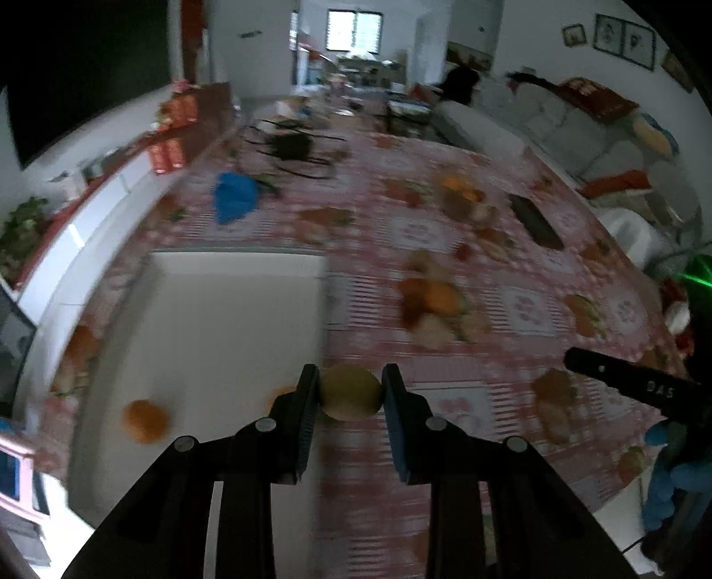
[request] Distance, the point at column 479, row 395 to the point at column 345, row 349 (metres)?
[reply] 0.127 metres
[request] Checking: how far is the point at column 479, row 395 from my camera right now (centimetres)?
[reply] Roughly 21.4 centimetres from the viewpoint.
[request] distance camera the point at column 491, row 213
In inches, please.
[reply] That's 13.5 inches.
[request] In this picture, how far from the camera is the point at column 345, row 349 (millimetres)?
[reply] Somewhere near 234 millimetres.
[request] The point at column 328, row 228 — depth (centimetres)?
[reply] It's roughly 33.9 centimetres from the lens.
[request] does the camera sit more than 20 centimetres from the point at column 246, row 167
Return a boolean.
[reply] True
